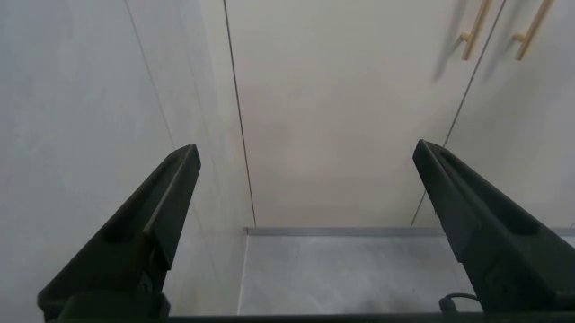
point <467, 115> vs the grey floor @ <360, 278> closest	point <467, 115>
point <261, 280> vs point <456, 97> closest	point <456, 97>
point <473, 72> vs point <107, 179> closest	point <107, 179>
point <87, 22> distance from viewpoint (mm)	175
camera depth of point <109, 110> (mm)	199
point <456, 97> → the grey floor @ <360, 278> length (mm)	476
